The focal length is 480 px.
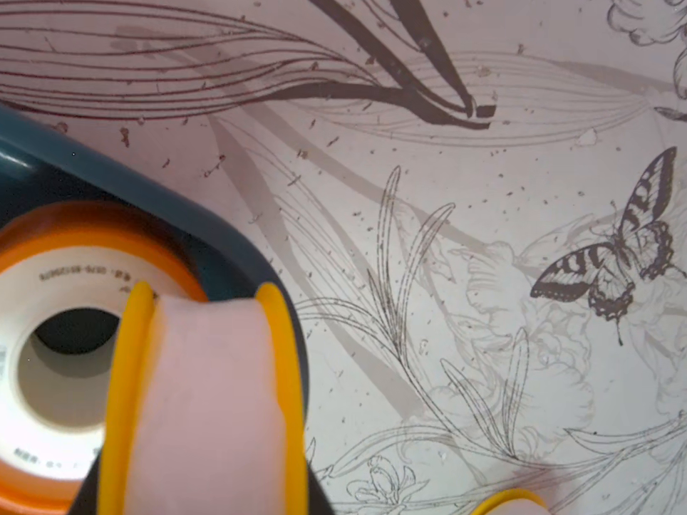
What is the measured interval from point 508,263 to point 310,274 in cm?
9.4

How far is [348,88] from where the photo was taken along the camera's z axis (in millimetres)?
180

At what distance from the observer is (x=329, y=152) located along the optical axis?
0.604 feet

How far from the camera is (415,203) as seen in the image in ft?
0.688

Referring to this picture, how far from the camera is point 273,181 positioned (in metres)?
0.176

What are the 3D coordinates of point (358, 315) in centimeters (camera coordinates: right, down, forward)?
(0.4, 2.1, 21.2)

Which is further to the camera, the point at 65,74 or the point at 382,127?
the point at 382,127

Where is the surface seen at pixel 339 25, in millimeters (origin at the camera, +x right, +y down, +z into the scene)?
(-1, -78, 172)

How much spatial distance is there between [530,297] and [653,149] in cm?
8.4

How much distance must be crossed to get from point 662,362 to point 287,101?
24.2 cm

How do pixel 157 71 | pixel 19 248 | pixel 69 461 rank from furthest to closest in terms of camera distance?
pixel 157 71, pixel 69 461, pixel 19 248

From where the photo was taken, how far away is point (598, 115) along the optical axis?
0.243 m

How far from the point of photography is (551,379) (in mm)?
276

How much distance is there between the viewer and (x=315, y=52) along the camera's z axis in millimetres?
170

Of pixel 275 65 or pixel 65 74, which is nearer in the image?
pixel 65 74

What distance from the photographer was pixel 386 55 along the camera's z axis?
0.184 m

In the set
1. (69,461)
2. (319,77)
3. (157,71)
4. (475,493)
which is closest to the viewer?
(69,461)

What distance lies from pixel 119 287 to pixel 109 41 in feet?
0.256

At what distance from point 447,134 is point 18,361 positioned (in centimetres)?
17.1

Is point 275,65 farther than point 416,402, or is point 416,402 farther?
point 416,402

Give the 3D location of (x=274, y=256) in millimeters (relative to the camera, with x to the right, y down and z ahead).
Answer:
(-27, 0, 185)

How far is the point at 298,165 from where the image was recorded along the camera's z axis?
0.179 m

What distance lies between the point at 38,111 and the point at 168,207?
75 mm
